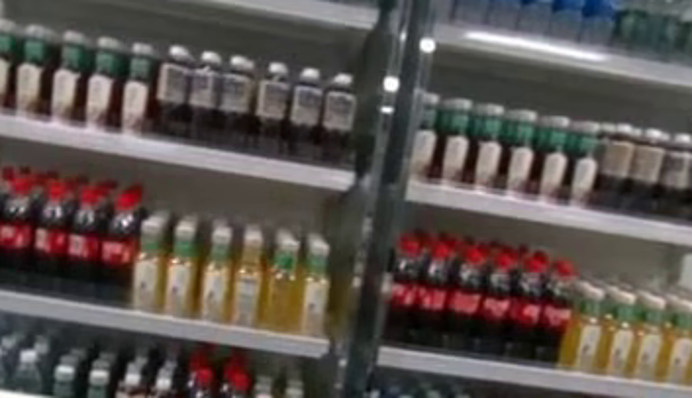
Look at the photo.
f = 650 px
The distance between the lens and the spot at (471, 57) is 1.57 meters.
Seen from the camera, the spot at (469, 30) lies at a depth of 1.49 meters.
Seen from the camera, the spot at (269, 297) lies at a depth of 1.36 meters.
Of the pair the spot at (61, 336) and the spot at (95, 318), the one farther out is the spot at (61, 336).
The estimated depth of the spot at (412, 295) from the camera is 1.40 meters.
The spot at (114, 261) lies at roughly 1.30 meters from the camera.
Taking depth into account, the spot at (61, 336) and the spot at (269, 297) are 0.53 meters apart.
